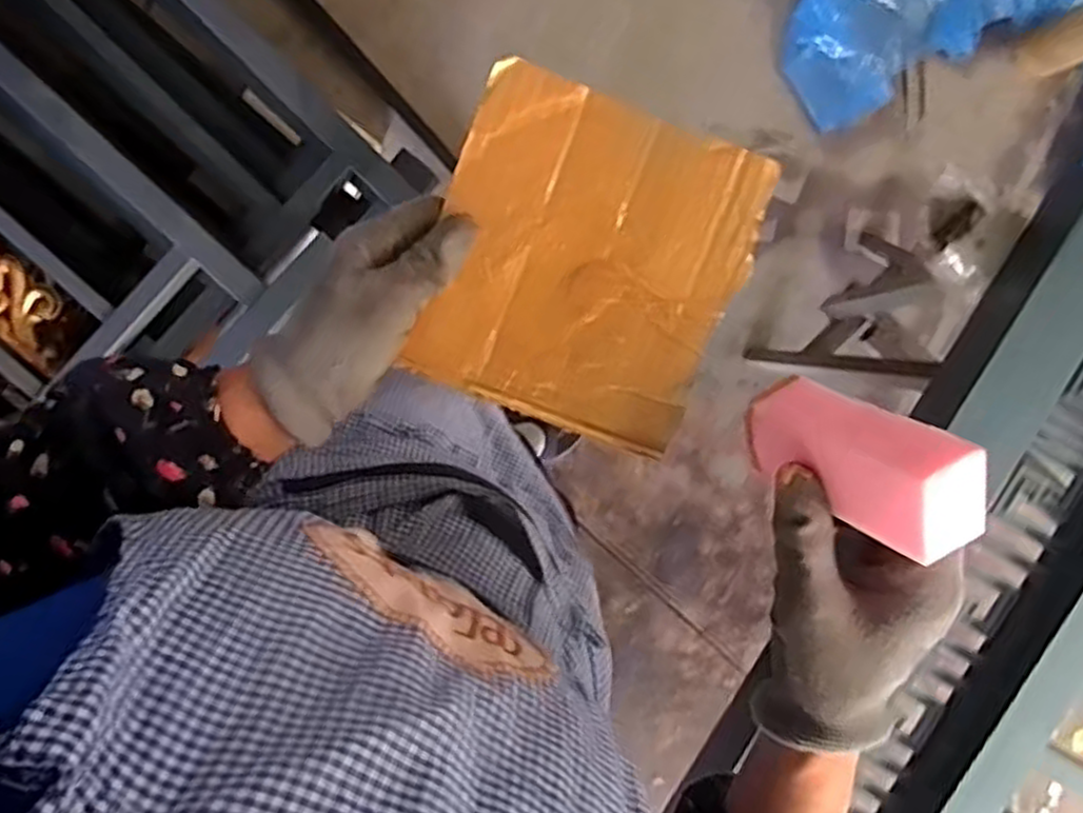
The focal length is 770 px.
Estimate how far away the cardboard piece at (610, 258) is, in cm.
39.0
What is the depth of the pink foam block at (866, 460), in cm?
31.7
